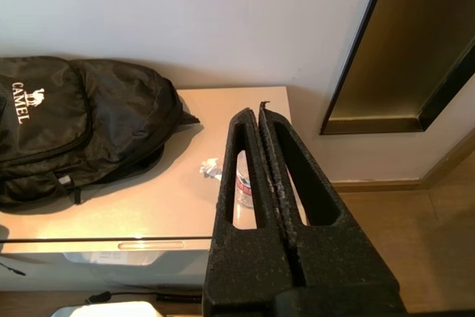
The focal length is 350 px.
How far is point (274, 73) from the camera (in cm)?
78.1
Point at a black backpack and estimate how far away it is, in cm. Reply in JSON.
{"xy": [81, 116], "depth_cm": 66.2}
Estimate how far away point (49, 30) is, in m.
0.67
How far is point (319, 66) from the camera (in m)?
0.76
